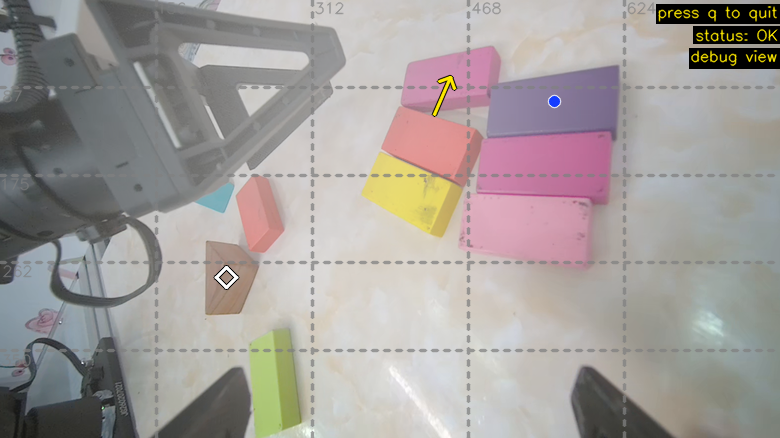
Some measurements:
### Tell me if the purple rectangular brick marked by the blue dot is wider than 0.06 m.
No.

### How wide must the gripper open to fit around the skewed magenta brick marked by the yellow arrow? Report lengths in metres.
0.032 m.

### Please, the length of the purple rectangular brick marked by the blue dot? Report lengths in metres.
0.060 m.

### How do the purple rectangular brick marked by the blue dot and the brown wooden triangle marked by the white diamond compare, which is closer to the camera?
The purple rectangular brick.

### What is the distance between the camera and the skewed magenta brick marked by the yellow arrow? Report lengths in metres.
0.203 m.

